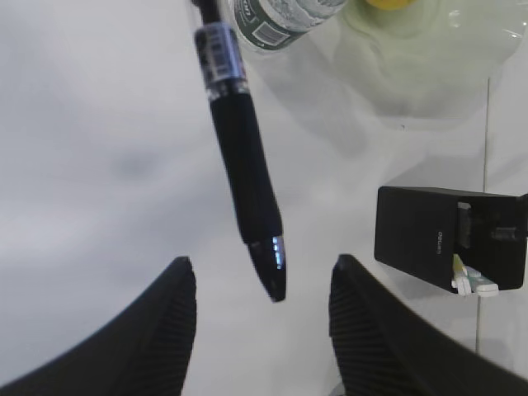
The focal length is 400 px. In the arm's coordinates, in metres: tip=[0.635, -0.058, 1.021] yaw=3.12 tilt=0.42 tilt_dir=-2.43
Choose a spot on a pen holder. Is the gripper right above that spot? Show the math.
Pen holder: at (426, 226)
Spot straight below the gripper: (168, 174)
Error right in the picture ≈ 0.198 m
Error up in the picture ≈ -0.044 m
Picture right, in the arm's axes = (cos(yaw), sin(yaw)) = (cos(3.12), sin(3.12)) = (-1.000, 0.022)
Picture up, in the arm's axes = (-sin(yaw), cos(yaw)) = (-0.022, -1.000)
Move = error right · picture right + error up · picture up = 0.198 · (-1.000, 0.022) + (-0.044) · (-0.022, -1.000) = (-0.197, 0.048) m
Target = tip + move = (0.635, -0.058) + (-0.197, 0.048) = (0.438, -0.010) m
Distance to move = √((-0.197)² + 0.048²) = 0.203 m
Lined up (within 0.02 m)? 0.203 ≥ 0.02, so no
